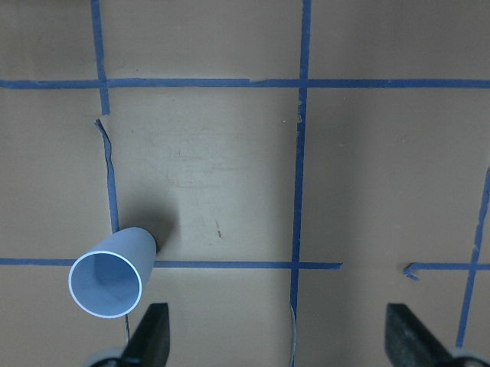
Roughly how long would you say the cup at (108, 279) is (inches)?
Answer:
4.3 inches or so.
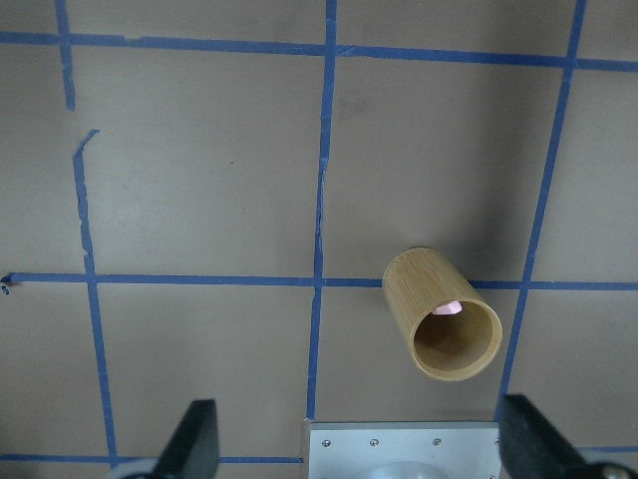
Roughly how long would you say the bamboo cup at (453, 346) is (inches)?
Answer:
5.6 inches or so.
